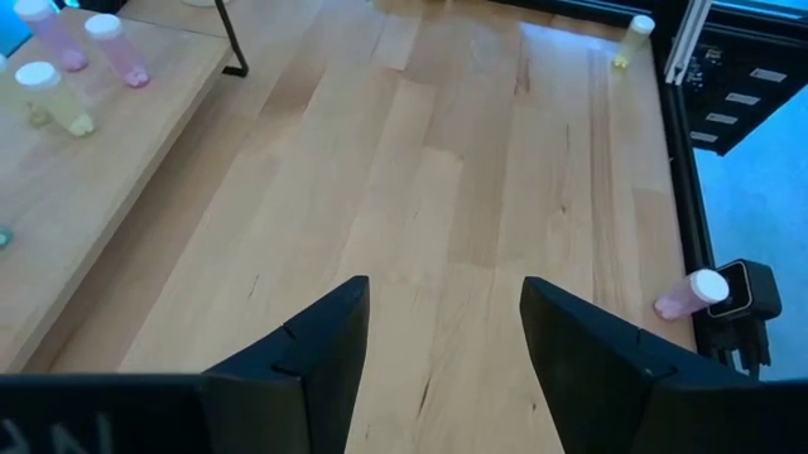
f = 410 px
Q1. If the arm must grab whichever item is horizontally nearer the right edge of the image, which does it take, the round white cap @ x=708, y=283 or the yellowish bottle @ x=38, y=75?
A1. The round white cap.

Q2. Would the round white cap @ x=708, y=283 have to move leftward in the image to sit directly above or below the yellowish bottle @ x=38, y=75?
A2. Yes.

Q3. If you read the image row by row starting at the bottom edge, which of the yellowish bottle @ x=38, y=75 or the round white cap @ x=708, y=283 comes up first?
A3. The round white cap.

